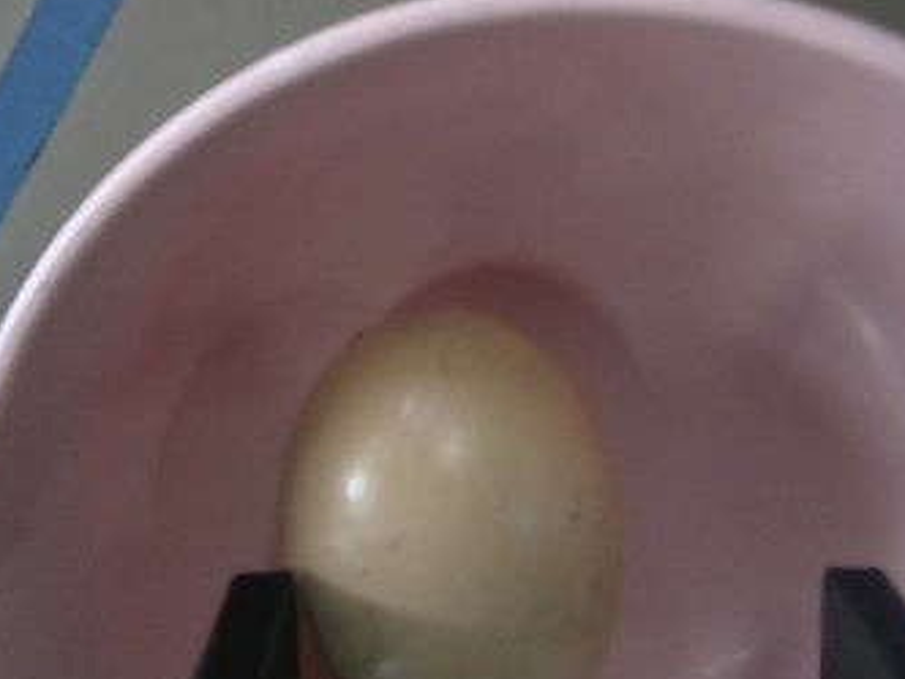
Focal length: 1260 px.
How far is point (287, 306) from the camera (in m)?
0.17
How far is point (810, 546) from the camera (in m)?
0.17
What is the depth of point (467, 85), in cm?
13.9
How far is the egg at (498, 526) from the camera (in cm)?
15.3
